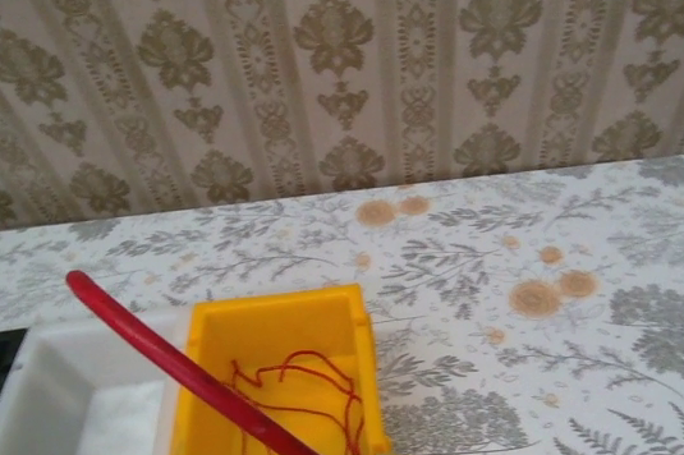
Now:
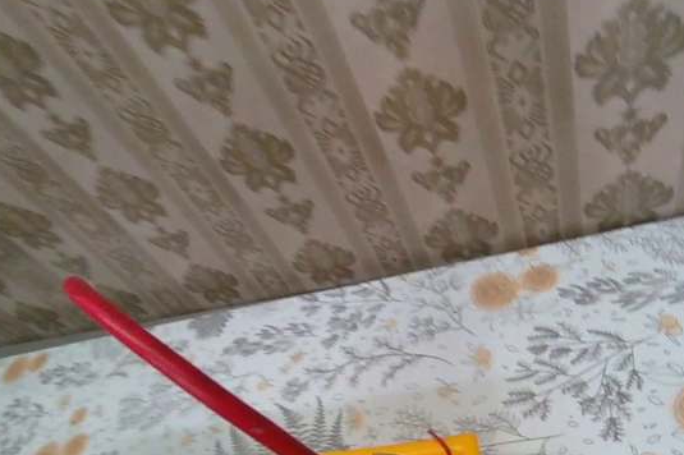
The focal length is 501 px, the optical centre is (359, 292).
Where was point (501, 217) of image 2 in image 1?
[388, 152]
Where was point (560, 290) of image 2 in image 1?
[430, 215]
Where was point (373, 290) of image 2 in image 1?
[268, 207]
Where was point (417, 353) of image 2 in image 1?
[305, 256]
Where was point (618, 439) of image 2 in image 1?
[467, 318]
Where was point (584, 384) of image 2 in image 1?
[445, 280]
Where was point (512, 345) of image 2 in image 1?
[388, 252]
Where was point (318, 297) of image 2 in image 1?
[213, 210]
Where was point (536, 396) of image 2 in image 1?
[406, 289]
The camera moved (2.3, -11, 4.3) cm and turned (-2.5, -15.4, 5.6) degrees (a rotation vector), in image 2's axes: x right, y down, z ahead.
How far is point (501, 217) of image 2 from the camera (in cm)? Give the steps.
Match in image 1: (388, 152)
Lens distortion: small
With the camera's turn undone = (388, 152) rotated by (2.5, 15.4, -5.6) degrees = (514, 111)
Parallax in y = 111 - 217 = -106 px
Pixels from centre = 111 - 292 = -181 px
Depth = (focal length * move down - pixels from centre * move ahead) / parallax = (501 * (-11) - (-181) * 4.3) / (-106) = (-5511 - (-778.3)) / (-106) = -4732.7 / (-106) = 44.6 cm
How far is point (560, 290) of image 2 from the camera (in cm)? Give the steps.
Match in image 1: (430, 215)
Lens distortion: small
With the camera's turn undone = (430, 215) rotated by (2.5, 15.4, -5.6) degrees = (568, 171)
Parallax in y = 171 - 290 = -119 px
Pixels from centre = 171 - 292 = -121 px
Depth = (focal length * move down - pixels from centre * move ahead) / parallax = (501 * (-11) - (-121) * 4.3) / (-119) = (-5511 - (-520.3)) / (-119) = -4990.7 / (-119) = 41.9 cm
